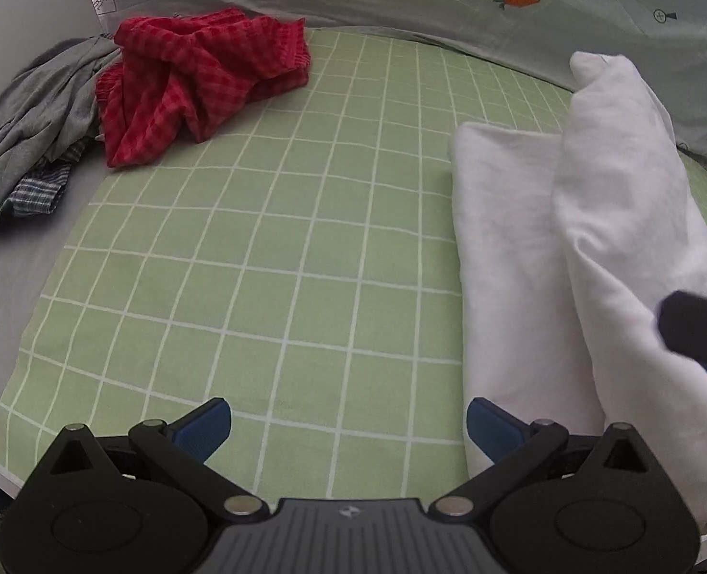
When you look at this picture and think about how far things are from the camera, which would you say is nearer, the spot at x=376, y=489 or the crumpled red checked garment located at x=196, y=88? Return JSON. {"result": "spot at x=376, y=489"}
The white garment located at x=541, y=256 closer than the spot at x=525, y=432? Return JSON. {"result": false}
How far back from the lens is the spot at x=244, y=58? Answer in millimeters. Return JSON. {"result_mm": 267}
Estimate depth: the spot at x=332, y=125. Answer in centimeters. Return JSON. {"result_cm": 31.7}
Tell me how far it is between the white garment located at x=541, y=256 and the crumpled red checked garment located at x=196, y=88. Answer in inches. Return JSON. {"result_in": 12.6}
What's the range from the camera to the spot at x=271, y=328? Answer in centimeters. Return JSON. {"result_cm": 21.1}
